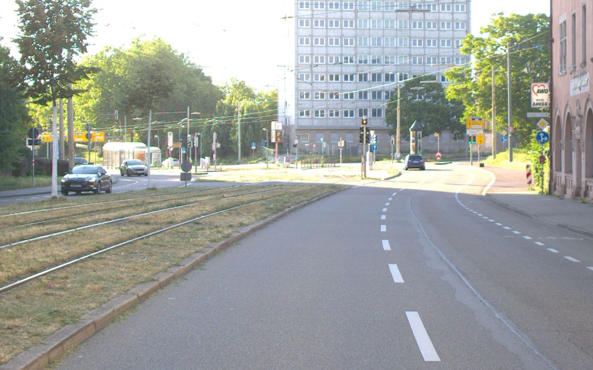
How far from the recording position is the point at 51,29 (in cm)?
4322

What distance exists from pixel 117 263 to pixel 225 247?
3.99 meters

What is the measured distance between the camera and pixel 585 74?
47886 mm

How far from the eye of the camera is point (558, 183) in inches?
2289

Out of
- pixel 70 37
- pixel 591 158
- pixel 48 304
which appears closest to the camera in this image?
pixel 48 304

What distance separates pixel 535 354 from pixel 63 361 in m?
3.68

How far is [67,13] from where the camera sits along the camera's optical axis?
42.7m

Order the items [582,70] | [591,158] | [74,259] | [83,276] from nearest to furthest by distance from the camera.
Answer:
[83,276]
[74,259]
[582,70]
[591,158]

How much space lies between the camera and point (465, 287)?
49.3ft

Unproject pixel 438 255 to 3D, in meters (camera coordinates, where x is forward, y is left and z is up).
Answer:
(20.55, -2.36, -1.16)

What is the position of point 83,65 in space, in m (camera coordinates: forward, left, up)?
(41.43, 7.12, 3.99)

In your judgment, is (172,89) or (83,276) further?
(172,89)

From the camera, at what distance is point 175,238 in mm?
21046

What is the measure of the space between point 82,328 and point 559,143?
4766cm

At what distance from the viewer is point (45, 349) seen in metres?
9.01

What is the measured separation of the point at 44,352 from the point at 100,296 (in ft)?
11.0

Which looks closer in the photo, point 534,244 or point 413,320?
point 413,320

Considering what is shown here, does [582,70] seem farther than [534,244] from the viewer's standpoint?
Yes

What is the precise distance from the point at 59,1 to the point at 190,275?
2896 cm

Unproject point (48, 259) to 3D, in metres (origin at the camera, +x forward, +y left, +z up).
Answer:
(15.85, 3.17, -0.95)

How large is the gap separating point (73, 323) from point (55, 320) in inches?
6.2

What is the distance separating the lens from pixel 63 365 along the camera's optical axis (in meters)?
8.84

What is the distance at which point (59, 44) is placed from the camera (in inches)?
1618
